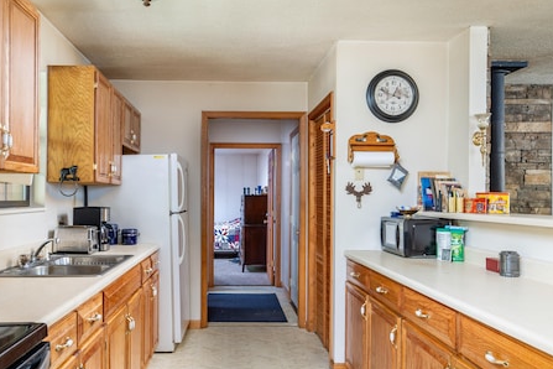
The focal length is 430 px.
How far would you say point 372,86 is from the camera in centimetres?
318

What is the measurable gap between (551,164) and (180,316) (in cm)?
382

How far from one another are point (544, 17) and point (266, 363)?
2995 mm

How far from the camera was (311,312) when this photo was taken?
410cm

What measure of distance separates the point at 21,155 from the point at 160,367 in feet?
6.70

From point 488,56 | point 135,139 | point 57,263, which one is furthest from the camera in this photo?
point 135,139

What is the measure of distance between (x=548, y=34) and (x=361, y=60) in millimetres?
1252

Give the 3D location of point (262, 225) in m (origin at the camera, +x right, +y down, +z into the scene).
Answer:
(-0.24, 0.71, 7.20)

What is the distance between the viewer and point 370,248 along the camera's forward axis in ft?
10.4

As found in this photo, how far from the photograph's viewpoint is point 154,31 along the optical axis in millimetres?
2881

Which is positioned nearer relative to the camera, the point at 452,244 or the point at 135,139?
the point at 452,244

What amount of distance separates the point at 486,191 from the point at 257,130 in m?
3.30

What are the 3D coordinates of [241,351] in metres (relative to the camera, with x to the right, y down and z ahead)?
(-0.29, 1.38, 3.48)

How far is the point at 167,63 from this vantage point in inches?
141

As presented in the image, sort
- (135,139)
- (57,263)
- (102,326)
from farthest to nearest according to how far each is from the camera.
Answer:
(135,139)
(57,263)
(102,326)

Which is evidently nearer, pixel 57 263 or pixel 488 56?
pixel 57 263

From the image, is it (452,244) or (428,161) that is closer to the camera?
(452,244)

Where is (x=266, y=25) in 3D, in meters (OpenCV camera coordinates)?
(-0.07, -1.03, 2.84)

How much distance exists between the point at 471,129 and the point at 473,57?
471 mm

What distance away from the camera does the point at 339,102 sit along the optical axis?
321 cm

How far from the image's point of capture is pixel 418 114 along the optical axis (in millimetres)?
3236

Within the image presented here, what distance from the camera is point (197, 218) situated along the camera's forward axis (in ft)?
13.5

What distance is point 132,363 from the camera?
2.43m
